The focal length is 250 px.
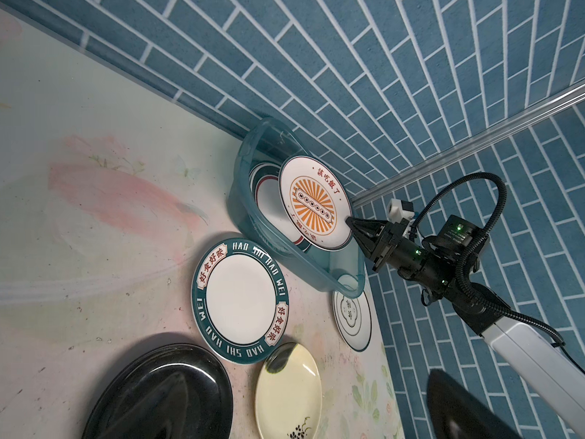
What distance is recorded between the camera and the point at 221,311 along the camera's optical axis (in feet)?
1.184

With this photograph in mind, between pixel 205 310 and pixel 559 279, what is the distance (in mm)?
759

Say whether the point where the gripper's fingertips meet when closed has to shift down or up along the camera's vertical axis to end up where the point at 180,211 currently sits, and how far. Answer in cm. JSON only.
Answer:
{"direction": "up", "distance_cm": 6.8}

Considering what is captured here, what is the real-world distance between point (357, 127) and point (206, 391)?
0.561 metres

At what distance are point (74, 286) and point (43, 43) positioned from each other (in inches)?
10.93

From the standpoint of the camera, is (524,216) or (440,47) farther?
(524,216)

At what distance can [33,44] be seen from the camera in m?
0.320

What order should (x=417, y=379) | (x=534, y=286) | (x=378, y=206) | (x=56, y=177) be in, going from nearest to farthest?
(x=56, y=177) < (x=534, y=286) < (x=417, y=379) < (x=378, y=206)

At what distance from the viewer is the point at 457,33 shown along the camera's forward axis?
424 millimetres

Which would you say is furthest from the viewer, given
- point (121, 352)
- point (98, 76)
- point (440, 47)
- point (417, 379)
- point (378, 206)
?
point (378, 206)

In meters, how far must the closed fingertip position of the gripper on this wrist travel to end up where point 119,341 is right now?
0.266

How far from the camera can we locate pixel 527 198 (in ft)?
1.957

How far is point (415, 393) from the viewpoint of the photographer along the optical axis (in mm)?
672

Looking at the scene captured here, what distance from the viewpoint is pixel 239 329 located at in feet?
1.218

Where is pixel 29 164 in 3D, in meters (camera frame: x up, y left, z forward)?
(0.052, 0.269, 0.273)

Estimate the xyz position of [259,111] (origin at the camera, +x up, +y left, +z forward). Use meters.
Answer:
(0.198, 0.065, 0.514)

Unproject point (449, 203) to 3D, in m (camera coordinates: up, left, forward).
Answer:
(0.042, -0.474, 0.720)

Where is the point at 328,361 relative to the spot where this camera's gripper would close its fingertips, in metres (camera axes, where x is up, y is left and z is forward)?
(-0.223, -0.072, 0.405)

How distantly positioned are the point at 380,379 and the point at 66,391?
64.9cm

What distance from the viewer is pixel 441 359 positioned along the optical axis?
25.39 inches

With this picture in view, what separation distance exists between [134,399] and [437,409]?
293mm

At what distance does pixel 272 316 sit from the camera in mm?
421

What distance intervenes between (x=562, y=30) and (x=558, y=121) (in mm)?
242

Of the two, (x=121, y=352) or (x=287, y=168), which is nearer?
(x=121, y=352)

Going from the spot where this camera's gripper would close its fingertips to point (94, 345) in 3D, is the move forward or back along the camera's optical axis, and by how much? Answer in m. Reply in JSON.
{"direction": "forward", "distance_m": 0.161}

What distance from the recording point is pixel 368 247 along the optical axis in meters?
0.434
